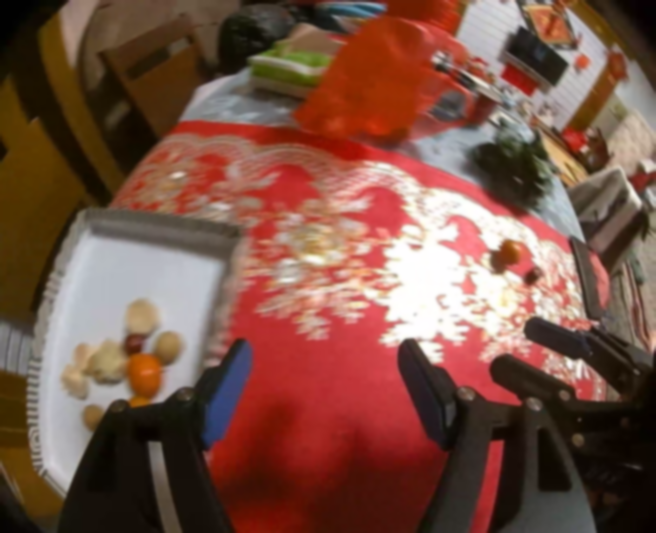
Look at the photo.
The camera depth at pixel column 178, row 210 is 23.2 centimetres.
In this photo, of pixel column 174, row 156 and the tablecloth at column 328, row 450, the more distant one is pixel column 174, row 156.
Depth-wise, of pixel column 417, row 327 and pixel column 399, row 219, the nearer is pixel column 417, row 327.
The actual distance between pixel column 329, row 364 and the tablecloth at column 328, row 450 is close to 7.2 centimetres.
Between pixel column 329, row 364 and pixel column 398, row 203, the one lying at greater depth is pixel column 398, row 203.
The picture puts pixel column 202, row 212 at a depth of 23.4 centimetres.
